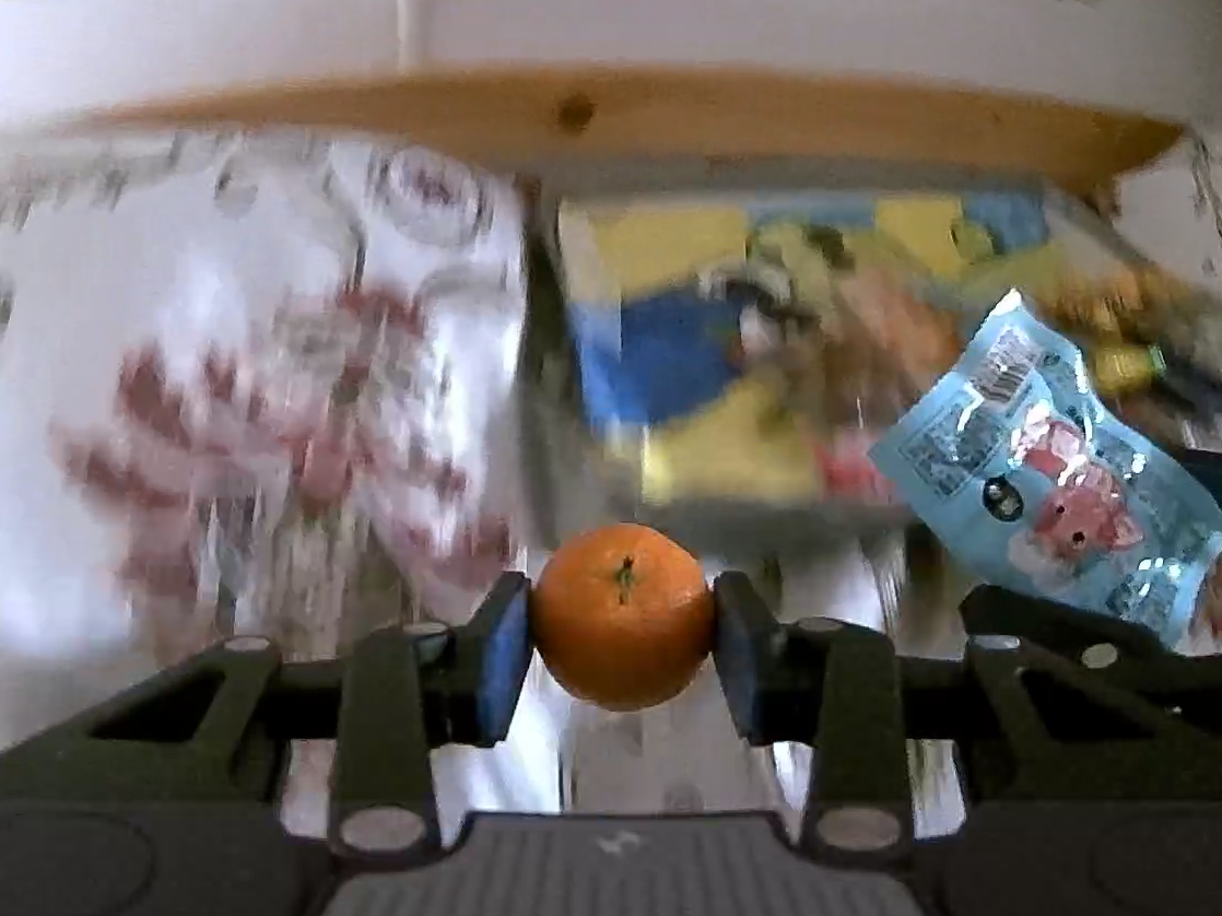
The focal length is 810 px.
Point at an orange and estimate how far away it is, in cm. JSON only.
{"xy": [624, 629], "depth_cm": 13.5}
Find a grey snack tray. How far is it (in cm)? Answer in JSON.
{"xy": [770, 404], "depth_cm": 34.1}
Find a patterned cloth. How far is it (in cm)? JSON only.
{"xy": [198, 418], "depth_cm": 23.2}
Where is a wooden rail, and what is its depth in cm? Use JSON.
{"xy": [578, 115], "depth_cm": 43.3}
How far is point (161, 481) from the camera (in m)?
0.211
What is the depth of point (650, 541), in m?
0.147
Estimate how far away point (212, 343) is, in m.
0.249
